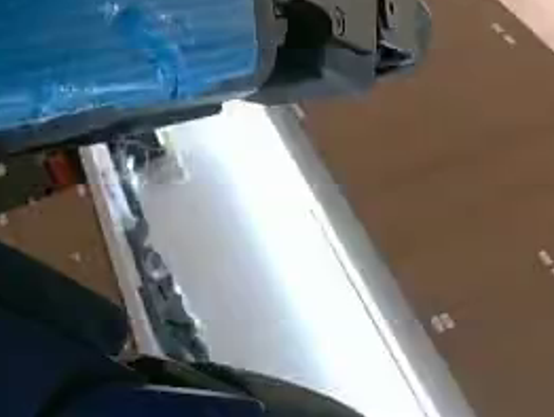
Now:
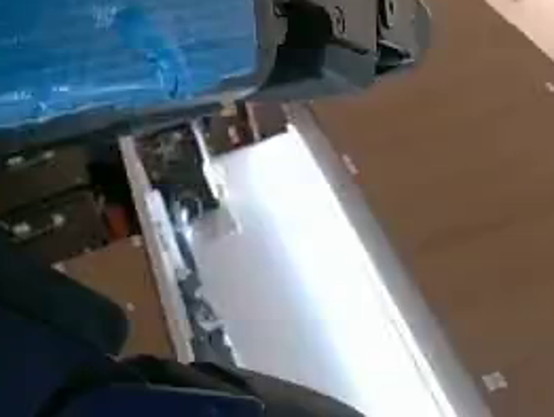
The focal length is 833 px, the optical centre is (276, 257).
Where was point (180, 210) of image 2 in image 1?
[126, 158]
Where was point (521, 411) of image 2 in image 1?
[468, 349]
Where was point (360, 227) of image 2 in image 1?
[308, 172]
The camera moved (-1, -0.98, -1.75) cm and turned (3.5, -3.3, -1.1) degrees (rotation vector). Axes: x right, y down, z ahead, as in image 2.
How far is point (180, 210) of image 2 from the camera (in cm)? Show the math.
Same point in image 1: (126, 158)
Lens distortion: small
Without the rotation = (126, 158) rotated by (-3.5, 3.3, 1.1) degrees = (177, 208)
Disparity in x = 177 - 180 = -3 px, too small to triangulate
Depth by eye ≈ 322.0 cm
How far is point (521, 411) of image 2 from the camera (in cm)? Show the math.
Same point in image 1: (468, 349)
Lens distortion: small
Without the rotation = (468, 349) rotated by (-3.5, 3.3, 1.1) degrees = (519, 407)
Disparity in y = 407 - 411 = -4 px, too small to triangulate
Depth by eye ≈ 225.4 cm
